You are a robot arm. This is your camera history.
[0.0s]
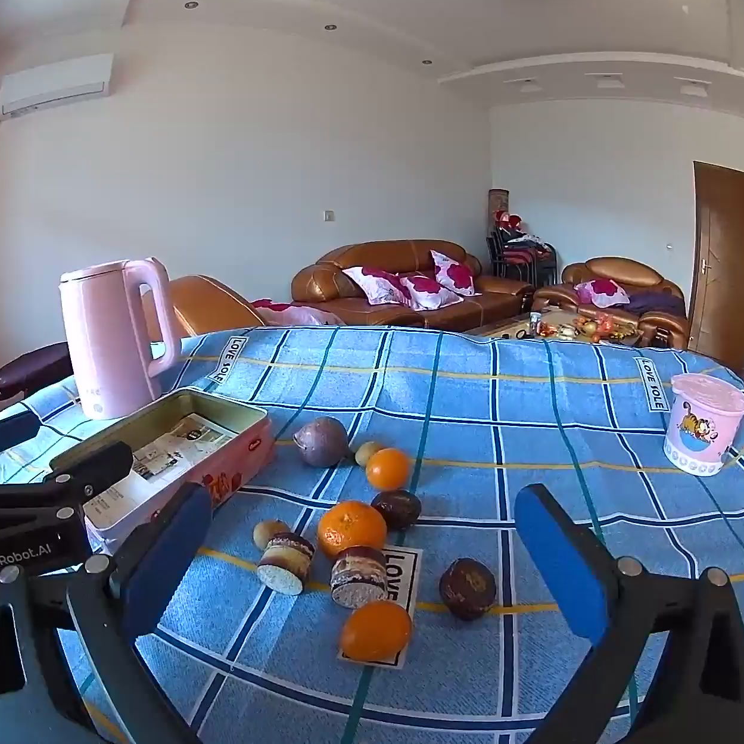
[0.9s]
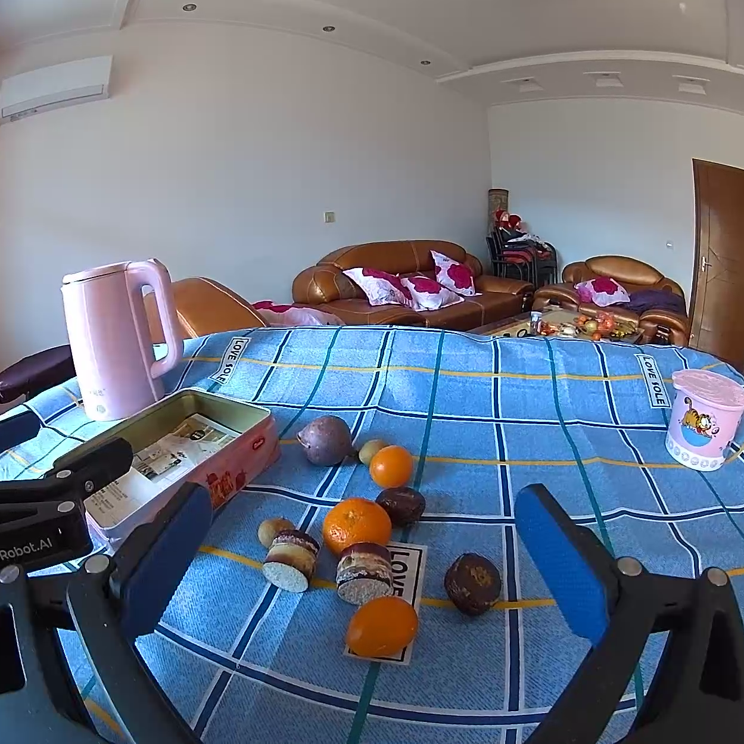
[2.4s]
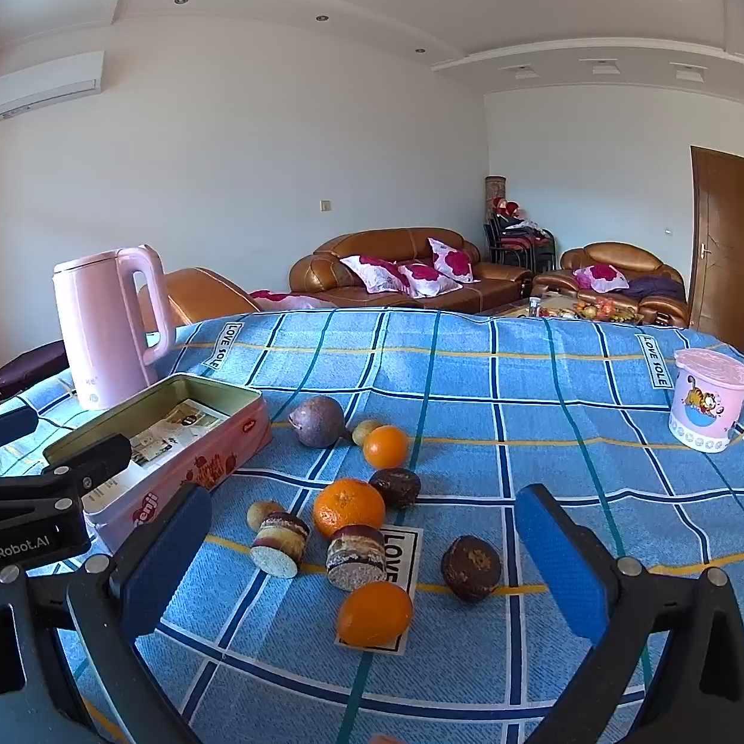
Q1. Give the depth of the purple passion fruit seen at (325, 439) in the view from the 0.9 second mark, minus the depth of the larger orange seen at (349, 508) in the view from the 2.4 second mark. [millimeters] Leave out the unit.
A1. 104

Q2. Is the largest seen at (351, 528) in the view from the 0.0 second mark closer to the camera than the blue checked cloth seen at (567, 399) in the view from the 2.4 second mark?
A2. Yep.

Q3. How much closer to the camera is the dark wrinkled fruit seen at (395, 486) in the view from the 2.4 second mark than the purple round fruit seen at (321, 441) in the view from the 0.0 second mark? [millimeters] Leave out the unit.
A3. 72

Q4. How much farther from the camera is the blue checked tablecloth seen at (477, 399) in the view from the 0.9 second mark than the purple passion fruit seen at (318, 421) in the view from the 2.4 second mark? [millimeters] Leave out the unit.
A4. 116

